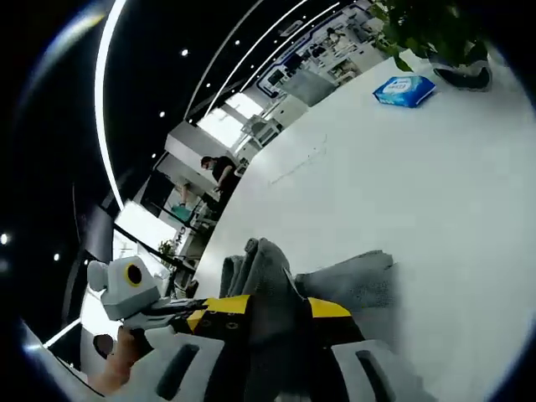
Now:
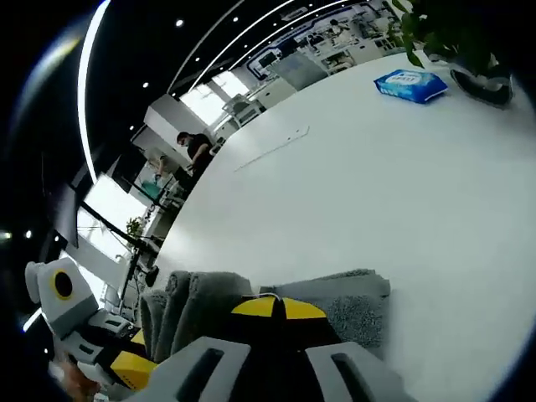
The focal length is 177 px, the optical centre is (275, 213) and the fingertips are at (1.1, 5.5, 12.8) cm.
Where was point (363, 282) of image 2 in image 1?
[372, 259]
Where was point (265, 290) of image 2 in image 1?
[300, 276]
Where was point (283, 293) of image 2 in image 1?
[313, 279]
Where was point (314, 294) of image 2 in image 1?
[336, 273]
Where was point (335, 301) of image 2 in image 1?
[351, 276]
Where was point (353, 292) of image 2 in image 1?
[364, 268]
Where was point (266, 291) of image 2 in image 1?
[301, 278]
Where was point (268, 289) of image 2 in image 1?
[302, 275]
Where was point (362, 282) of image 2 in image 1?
[371, 259]
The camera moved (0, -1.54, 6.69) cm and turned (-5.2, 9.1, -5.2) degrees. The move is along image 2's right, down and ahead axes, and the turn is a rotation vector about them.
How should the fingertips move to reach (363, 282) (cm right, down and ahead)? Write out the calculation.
Match in image 1: (372, 259)
Lens distortion: large, but it has little effect on this depth
Corrected for the turn = (372, 259) rotated by (5.2, -9.1, 5.2) degrees = (333, 246)
Parallax in y = 246 − 282 = -36 px
Pixels from centre = 246 − 213 = 33 px
Depth = (focal length × move down − pixels from centre × move ahead) / parallax = (177 × (-1.54) − 33 × 6.69) / (-36) = (-272.58 − 220.77) / (-36) = -493.35 / (-36) = 13.7 cm
Right of the camera ≈ 8.0 cm
Down from the camera ≈ 6.3 cm
Offset = (right, down, depth) − fingertips = (8.0, 6.3, 13.7) − (1.1, 5.5, 12.8) = (6.9, 0.8, 0.9) cm
Between the fingers? no
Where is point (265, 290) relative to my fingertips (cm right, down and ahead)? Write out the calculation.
Match in image 1: (300, 276)
Lens distortion: small
Corrected for the turn = (300, 276) rotated by (5.2, -9.1, 5.2) degrees = (267, 259)
Parallax in y = 259 − 290 = -31 px
Pixels from centre = 259 − 213 = 46 px
Depth = (focal length × move down − pixels from centre × move ahead) / parallax = (177 × (-1.54) − 46 × 6.69) / (-31) = (-272.58 − 307.74) / (-31) = -580.32 / (-31) = 18.7 cm
Right of the camera ≈ -1.1 cm
Down from the camera ≈ 8.7 cm
Offset = (right, down, depth) − fingertips = (-1.1, 8.7, 18.7) − (1.1, 5.5, 12.8) = (-2.2, 3.2, 5.9) cm
Between the fingers? no
